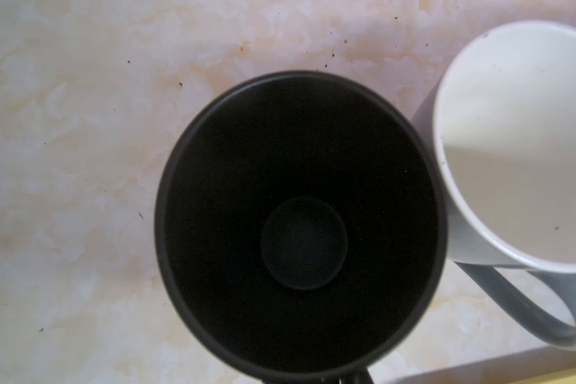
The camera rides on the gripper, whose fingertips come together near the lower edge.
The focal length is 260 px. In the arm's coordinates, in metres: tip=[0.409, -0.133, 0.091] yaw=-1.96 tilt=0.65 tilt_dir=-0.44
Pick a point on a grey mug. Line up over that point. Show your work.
Grey mug: at (548, 145)
Where the gripper would land: (314, 365)
Gap right in the image ≈ 0.104 m
Gap up in the image ≈ 0.084 m
Image right, in the arm's axes = (cos(yaw), sin(yaw)) = (cos(-1.96), sin(-1.96)) = (-0.379, -0.925)
Image up, in the arm's axes = (-sin(yaw), cos(yaw)) = (0.925, -0.379)
Move = gap right * image right + gap up * image up = 0.104 * (-0.379, -0.925) + 0.084 * (0.925, -0.379) = (0.038, -0.128) m
Goal = tip + move = (0.409, -0.133) + (0.038, -0.128) = (0.447, -0.261) m
Length of the move = sqrt(0.038^2 + (-0.128)^2) = 0.134 m
Lined up to begin with (within 0.02 m)? 0.134 >= 0.02, so no
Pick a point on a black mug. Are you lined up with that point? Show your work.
Black mug: at (302, 222)
Where the gripper would land: (314, 365)
Gap right in the image ≈ -0.005 m
Gap up in the image ≈ 0.060 m
Image right, in the arm's axes = (cos(yaw), sin(yaw)) = (cos(-1.96), sin(-1.96)) = (-0.379, -0.925)
Image up, in the arm's axes = (-sin(yaw), cos(yaw)) = (0.925, -0.379)
Move = gap right * image right + gap up * image up = -0.005 * (-0.379, -0.925) + 0.060 * (0.925, -0.379) = (0.057, -0.018) m
Goal = tip + move = (0.409, -0.133) + (0.057, -0.018) = (0.466, -0.151) m
Length of the move = sqrt(0.057^2 + (-0.018)^2) = 0.060 m
Lined up (within 0.02 m)? 0.060 >= 0.02, so no
